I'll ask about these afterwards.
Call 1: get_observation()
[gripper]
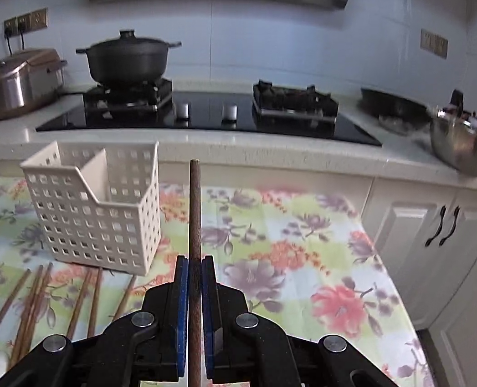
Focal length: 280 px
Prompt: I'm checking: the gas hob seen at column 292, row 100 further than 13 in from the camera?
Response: Yes.

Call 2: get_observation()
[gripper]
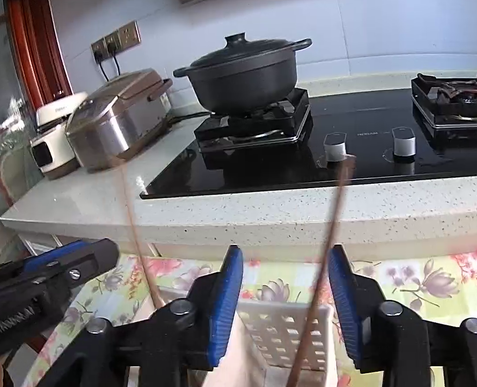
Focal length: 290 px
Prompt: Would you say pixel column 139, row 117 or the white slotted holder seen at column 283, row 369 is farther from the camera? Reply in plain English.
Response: In terms of distance to the camera, between pixel column 139, row 117 and the white slotted holder seen at column 283, row 369 the larger belongs to pixel column 139, row 117.

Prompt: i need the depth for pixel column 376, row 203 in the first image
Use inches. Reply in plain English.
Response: The depth of pixel column 376, row 203 in the first image is 22.9 in.

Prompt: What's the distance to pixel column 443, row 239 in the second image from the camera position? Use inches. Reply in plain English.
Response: The camera is separated from pixel column 443, row 239 in the second image by 11.3 in.

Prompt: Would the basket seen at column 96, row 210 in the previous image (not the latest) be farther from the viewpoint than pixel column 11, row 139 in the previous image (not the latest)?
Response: No.

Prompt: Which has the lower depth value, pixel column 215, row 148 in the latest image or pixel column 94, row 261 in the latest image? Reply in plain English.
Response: When pixel column 215, row 148 in the latest image and pixel column 94, row 261 in the latest image are compared by distance to the camera, the closer is pixel column 94, row 261 in the latest image.

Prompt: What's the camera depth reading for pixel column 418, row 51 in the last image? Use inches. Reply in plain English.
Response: Relative to the camera, pixel column 418, row 51 in the last image sits at a depth of 24.2 in.

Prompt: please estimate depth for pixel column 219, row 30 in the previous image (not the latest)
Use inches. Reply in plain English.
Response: The estimated depth of pixel column 219, row 30 in the previous image (not the latest) from the camera is 34.9 in.

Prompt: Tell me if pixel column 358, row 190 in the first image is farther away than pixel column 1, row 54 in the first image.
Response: No.

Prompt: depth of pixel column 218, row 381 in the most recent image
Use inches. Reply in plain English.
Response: The camera sees pixel column 218, row 381 in the most recent image at a depth of 6.5 in.

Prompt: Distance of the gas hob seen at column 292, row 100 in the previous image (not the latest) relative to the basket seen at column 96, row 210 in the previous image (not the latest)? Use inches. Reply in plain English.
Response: The gas hob seen at column 292, row 100 in the previous image (not the latest) lies at a distance from the basket seen at column 96, row 210 in the previous image (not the latest) of about 22.0 in.

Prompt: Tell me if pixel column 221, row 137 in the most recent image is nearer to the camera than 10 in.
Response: No.

